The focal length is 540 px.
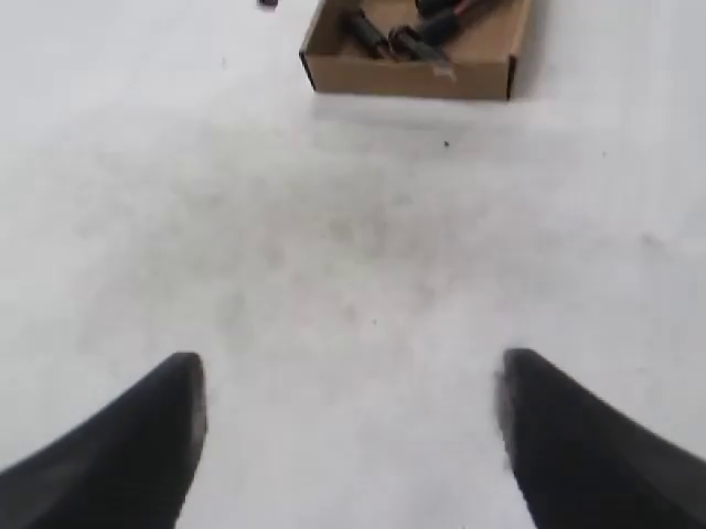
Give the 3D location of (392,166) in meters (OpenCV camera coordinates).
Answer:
(0.026, -0.050, 0.369)

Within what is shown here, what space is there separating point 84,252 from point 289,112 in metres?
0.179

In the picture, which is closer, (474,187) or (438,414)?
(438,414)

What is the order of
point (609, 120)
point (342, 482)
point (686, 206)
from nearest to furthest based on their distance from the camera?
point (342, 482)
point (686, 206)
point (609, 120)

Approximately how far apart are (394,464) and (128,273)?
0.709ft

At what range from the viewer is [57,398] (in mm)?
328

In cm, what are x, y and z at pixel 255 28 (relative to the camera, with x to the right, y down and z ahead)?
(-8.7, -18.7, 48.0)

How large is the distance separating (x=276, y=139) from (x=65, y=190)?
16.9 cm

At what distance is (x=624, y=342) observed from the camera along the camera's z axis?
0.915 feet

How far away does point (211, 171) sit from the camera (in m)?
0.401

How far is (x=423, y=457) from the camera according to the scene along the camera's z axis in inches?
10.62

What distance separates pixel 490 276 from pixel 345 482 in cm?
13.6

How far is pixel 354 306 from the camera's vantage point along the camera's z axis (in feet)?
1.049

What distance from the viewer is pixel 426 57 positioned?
398 millimetres

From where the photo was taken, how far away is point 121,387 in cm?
32.3

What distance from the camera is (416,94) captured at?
1.298 ft
